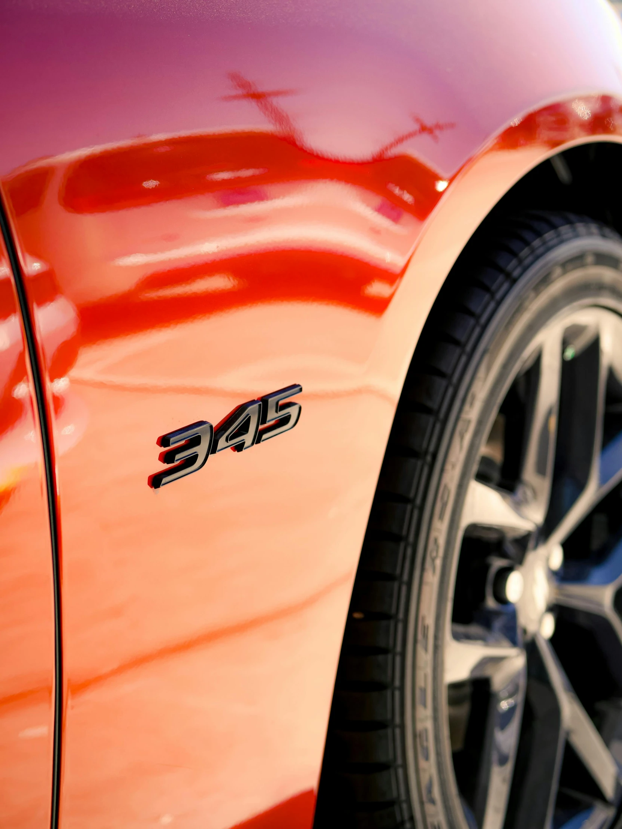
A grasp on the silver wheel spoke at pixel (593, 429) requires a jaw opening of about 0.039 m.
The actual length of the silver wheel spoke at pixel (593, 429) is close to 0.207 m.
